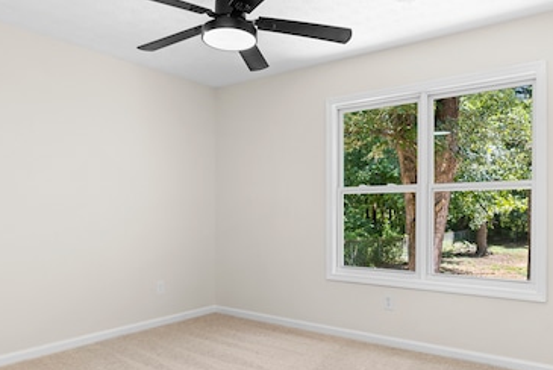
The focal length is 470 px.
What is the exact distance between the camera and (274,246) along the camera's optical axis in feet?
15.5

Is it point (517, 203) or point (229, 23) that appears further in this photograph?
point (517, 203)

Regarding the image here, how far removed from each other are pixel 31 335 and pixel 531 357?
146 inches

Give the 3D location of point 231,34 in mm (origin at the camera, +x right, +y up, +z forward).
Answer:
(-238, 776, 2505)

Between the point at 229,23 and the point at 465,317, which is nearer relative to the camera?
the point at 229,23

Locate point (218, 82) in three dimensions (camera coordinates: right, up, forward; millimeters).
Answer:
(-617, 1078, 5106)

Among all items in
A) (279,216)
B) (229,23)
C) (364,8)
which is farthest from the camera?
(279,216)

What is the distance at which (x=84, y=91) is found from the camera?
4.04 meters

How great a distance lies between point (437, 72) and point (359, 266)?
1787 mm

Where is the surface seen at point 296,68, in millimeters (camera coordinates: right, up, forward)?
(186, 1107, 4642)

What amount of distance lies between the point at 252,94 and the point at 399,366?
2994mm

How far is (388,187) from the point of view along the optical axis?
13.7 ft

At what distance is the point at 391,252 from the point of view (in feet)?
13.7

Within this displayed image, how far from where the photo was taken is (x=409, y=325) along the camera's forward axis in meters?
3.82

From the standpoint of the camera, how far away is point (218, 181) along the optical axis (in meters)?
5.26

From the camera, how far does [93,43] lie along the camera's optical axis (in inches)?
155

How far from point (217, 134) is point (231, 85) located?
0.54 meters

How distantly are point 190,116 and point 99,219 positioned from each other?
1.51 meters

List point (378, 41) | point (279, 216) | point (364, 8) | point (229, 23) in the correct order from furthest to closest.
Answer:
point (279, 216)
point (378, 41)
point (364, 8)
point (229, 23)

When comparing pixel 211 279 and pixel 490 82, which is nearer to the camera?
pixel 490 82

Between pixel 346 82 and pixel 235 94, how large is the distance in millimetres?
1338

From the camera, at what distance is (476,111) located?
3.76 metres

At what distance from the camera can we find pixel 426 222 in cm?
394
